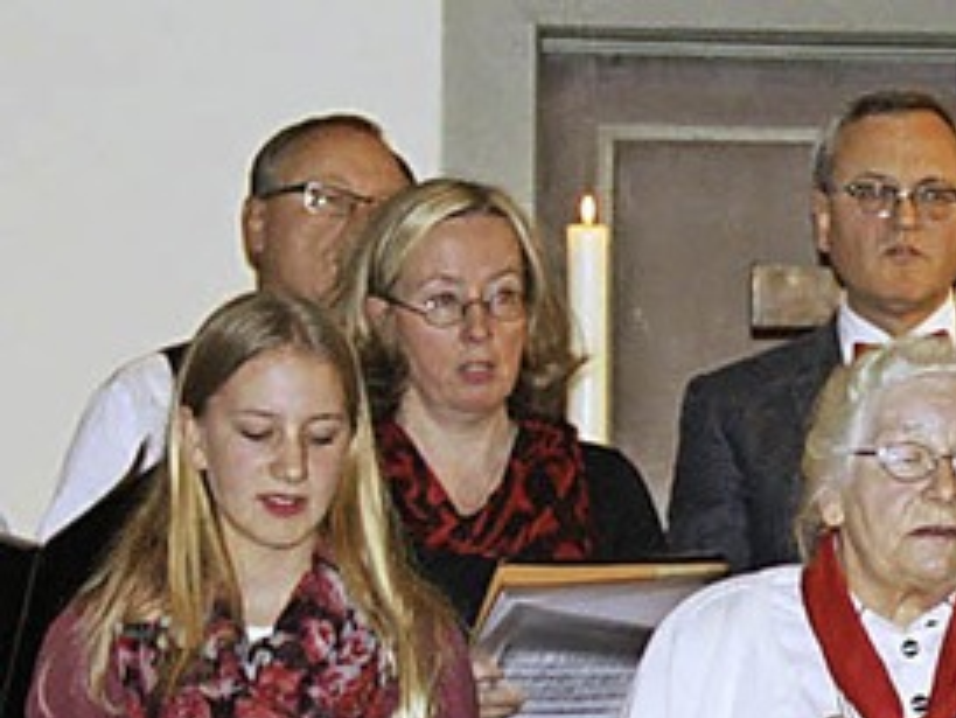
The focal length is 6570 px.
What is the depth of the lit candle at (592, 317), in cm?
915.2
